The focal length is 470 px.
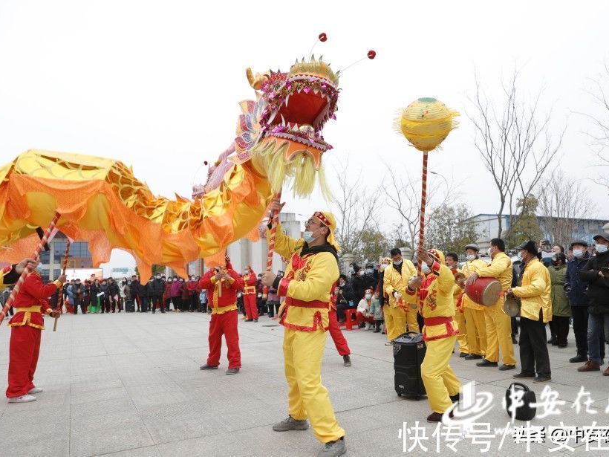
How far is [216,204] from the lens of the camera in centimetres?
397

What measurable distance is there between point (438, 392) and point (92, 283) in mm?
19207

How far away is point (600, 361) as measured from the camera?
582 cm

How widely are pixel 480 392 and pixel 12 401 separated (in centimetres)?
504

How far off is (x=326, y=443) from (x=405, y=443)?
26.5 inches

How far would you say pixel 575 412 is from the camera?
4.21m

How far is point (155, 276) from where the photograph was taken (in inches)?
803

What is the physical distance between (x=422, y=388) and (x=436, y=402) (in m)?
0.77

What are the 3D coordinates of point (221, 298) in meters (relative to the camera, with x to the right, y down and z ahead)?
(-1.15, 0.97, 6.61)

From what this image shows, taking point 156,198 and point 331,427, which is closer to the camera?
point 331,427

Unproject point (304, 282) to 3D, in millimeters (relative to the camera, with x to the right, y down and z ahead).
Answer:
(3, 397, 3522)

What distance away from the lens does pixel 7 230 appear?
3.86 m

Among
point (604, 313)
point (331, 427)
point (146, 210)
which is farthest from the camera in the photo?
point (604, 313)

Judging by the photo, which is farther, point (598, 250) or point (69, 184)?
point (598, 250)

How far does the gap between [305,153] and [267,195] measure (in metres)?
0.54

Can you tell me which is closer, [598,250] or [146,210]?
[146,210]

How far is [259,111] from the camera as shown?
13.0 ft

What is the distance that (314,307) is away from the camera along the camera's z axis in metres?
3.65

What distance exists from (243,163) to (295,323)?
1393 millimetres

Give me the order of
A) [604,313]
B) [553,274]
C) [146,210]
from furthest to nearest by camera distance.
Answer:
[553,274]
[604,313]
[146,210]

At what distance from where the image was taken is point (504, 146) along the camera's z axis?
1260 centimetres

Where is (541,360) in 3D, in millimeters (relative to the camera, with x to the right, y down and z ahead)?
(2720, 1520, 5395)

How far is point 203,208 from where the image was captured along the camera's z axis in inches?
157
